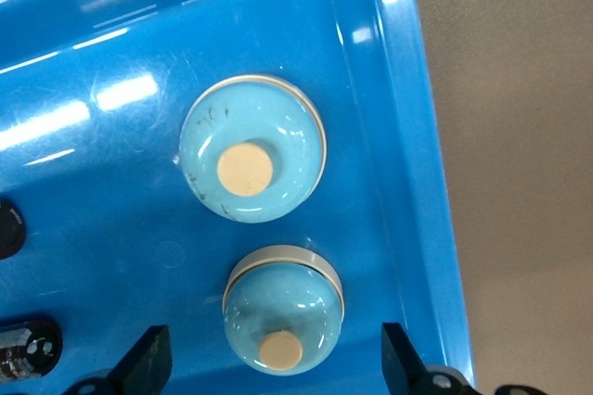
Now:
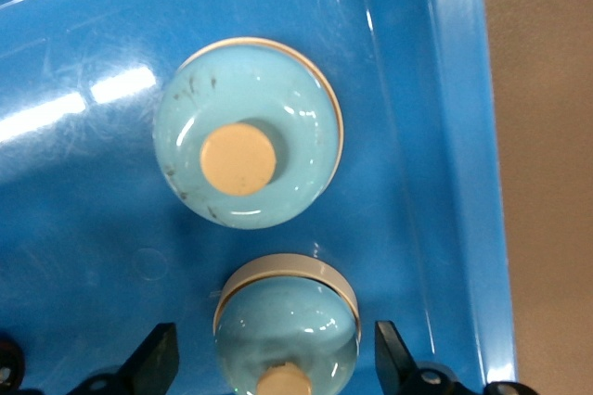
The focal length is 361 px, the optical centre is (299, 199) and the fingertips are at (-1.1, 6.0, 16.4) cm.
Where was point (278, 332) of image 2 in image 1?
[275, 308]
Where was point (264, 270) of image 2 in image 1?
[264, 257]
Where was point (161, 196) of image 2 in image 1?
[180, 196]
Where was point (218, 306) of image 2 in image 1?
[227, 288]
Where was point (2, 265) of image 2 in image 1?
[46, 255]
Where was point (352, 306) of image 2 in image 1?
[336, 287]
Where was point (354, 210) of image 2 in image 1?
[337, 208]
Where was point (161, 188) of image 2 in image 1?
[180, 190]
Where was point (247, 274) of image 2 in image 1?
[251, 261]
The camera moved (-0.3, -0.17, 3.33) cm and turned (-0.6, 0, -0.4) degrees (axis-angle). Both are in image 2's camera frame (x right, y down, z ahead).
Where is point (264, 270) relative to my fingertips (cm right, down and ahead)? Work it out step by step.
In image 1: (264, 257)
Lens distortion: small
Without the rotation = (264, 257) rotated by (0.6, 0, 0.4) degrees = (264, 253)
Disparity in y = 253 - 270 = -17 px
Pixels from centre = 253 - 199 = 54 px
Depth = (focal length * move down - pixels from centre * move ahead) / disparity = (361 * (-0.17) - 54 * 3.33) / (-17) = (-61.37 - 179.82) / (-17) = -241.19 / (-17) = 14.2 cm
Right of the camera = (x - centre x) * depth / focal length = (264 - 299) * 14.2 / 361 = -1.4 cm
Down from the camera = (y - centre y) * depth / focal length = (270 - 199) * 14.2 / 361 = 2.8 cm
Offset = (right, down, depth) - fingertips = (-1.4, 2.8, 14.2) - (-1.1, 6.0, 16.4) = (-0.3, -3.2, -2.2) cm
Is that point where the fingertips would close? no
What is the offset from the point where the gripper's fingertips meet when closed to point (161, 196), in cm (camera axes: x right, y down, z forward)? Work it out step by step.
In image 1: (180, 196)
Lens distortion: small
Without the rotation = (180, 196) rotated by (0.6, 0, 0.4) degrees = (180, 191)
Disparity in x = 180 - 161 = 19 px
Pixels from centre = 180 - 299 = -119 px
Depth = (focal length * move right - pixels from centre * move ahead) / disparity = (361 * (-0.3) - (-119) * 3.33) / 19 = (-108.3 - (-396.27)) / 19 = 287.97 / 19 = 15.2 cm
Right of the camera = (x - centre x) * depth / focal length = (161 - 299) * 15.2 / 361 = -5.8 cm
Down from the camera = (y - centre y) * depth / focal length = (196 - 199) * 15.2 / 361 = -0.1 cm
Offset = (right, down, depth) - fingertips = (-5.8, -0.1, 15.2) - (-1.1, 6.0, 16.4) = (-4.7, -6.1, -1.2) cm
Is that point where the fingertips would close? no
